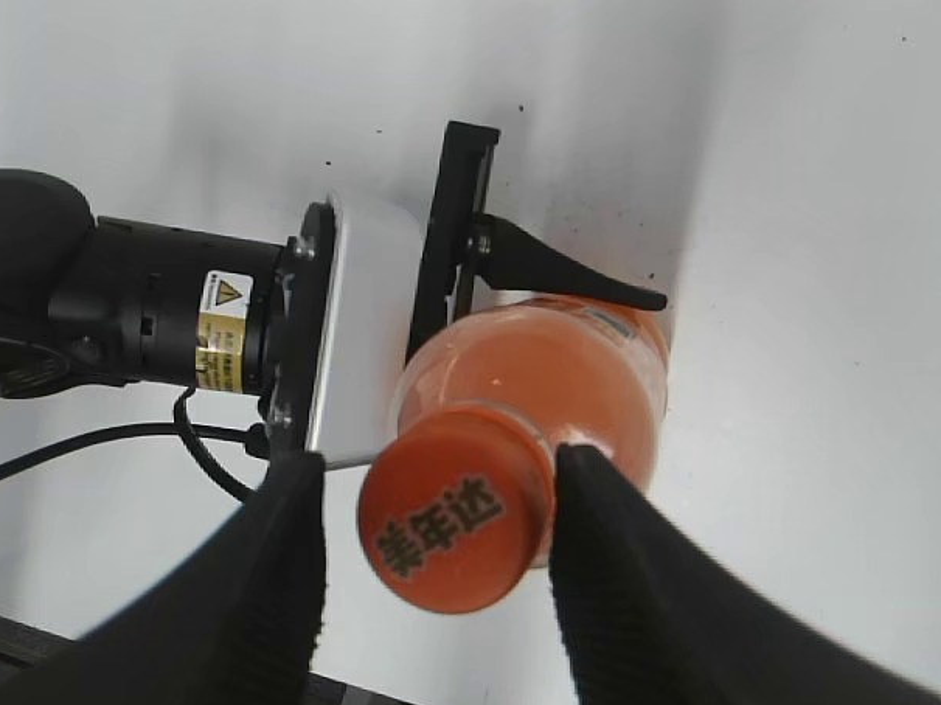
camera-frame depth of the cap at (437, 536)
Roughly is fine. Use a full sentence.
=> The distance between the lens and the cap at (437, 536) is 11cm.
